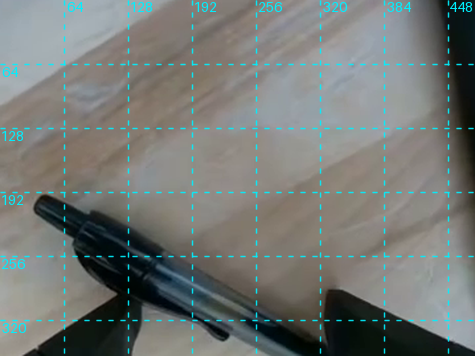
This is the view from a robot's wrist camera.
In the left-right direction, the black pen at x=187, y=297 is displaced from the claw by 0.9 centimetres left.
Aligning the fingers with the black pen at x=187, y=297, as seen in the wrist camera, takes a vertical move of 1.4 centimetres up.
